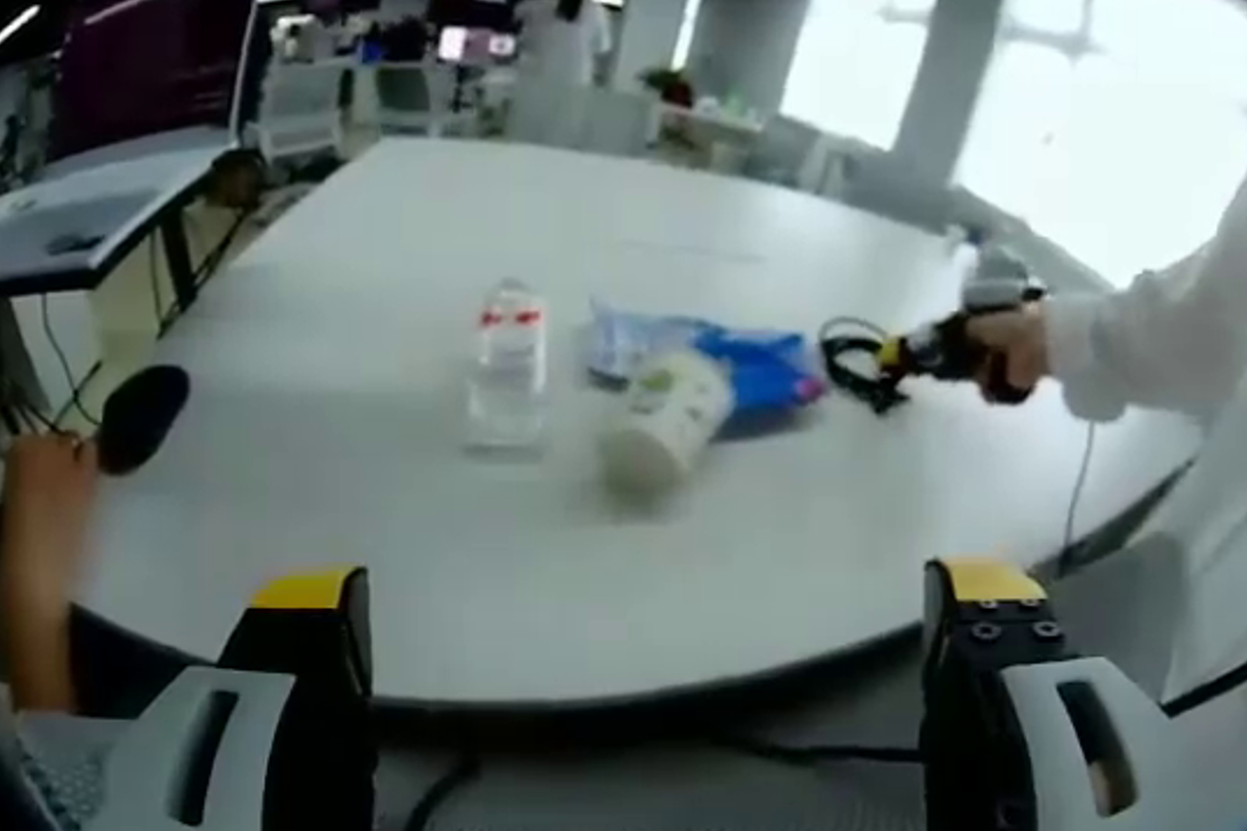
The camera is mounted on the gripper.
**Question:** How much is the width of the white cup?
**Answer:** Approx. 0.057 m

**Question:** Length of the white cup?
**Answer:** Approx. 0.101 m

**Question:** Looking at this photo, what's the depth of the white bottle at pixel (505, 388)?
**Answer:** Approx. 0.332 m

